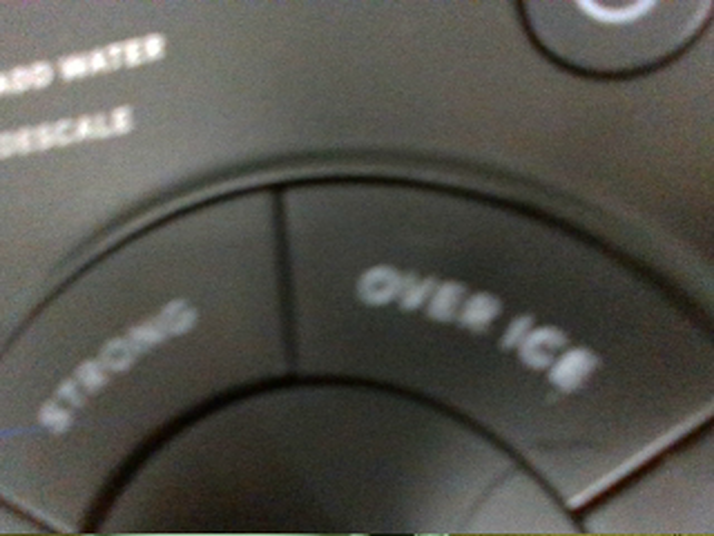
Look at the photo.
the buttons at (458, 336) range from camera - 1.7 inches
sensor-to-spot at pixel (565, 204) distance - 1.7 inches
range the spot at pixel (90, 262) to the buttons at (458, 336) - 1.1 inches
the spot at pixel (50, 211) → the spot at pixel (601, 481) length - 1.7 inches
